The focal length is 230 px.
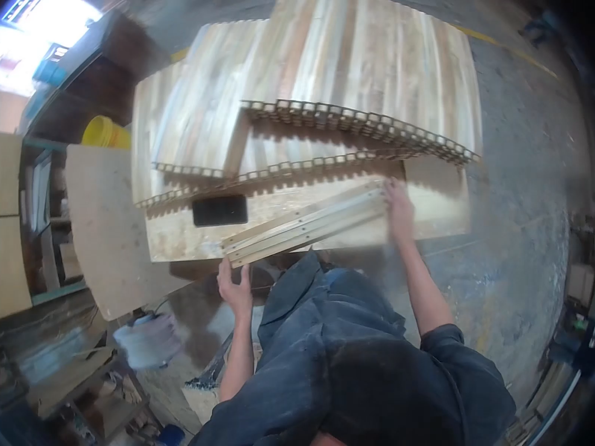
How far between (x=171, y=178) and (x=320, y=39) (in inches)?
19.31

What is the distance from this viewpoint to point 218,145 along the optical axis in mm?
422

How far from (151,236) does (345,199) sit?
0.583 m

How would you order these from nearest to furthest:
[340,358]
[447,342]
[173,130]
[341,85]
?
[340,358] → [447,342] → [341,85] → [173,130]

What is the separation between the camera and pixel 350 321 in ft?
1.135

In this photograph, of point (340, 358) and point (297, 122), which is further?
point (297, 122)

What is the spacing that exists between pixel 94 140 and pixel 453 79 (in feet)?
7.233

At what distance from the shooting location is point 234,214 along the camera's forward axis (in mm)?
587

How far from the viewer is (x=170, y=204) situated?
59.3 centimetres

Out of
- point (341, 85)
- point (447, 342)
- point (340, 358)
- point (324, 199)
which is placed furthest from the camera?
point (324, 199)

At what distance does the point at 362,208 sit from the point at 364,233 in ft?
0.224

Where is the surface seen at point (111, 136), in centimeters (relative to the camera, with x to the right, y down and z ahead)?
(-140.8, -69.7, 123.0)

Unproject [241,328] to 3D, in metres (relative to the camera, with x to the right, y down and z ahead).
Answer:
(-0.126, 0.245, 0.478)

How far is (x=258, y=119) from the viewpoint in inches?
19.10

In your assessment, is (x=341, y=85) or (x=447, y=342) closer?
(x=447, y=342)

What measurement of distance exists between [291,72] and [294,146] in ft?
0.556

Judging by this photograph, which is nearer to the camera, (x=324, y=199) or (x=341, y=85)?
(x=341, y=85)

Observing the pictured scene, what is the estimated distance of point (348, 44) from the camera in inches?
14.91

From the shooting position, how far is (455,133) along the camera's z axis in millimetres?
373

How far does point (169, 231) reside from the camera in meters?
0.609

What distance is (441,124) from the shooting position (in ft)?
1.232

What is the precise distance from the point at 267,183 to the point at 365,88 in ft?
1.085

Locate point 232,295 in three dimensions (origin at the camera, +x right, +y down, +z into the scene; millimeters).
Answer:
(-153, 174, 511)
